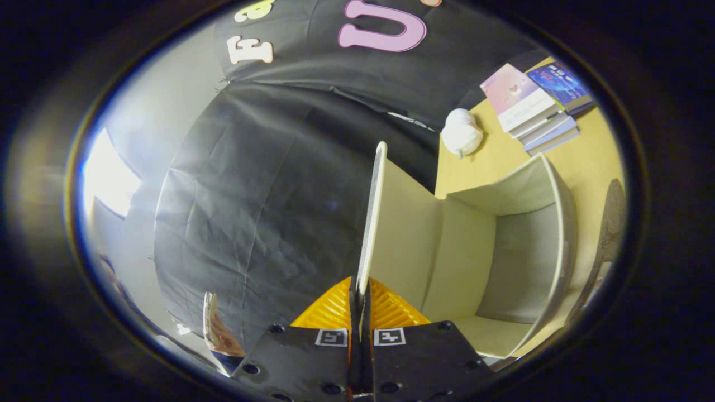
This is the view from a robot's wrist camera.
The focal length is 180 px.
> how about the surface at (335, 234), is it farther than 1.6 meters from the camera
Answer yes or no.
No.
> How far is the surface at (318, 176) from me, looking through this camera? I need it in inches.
28.4
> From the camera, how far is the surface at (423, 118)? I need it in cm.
79.6
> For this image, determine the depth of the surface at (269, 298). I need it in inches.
23.3
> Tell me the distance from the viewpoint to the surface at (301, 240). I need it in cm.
66.4
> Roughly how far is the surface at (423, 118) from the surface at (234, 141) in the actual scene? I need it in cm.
94.5
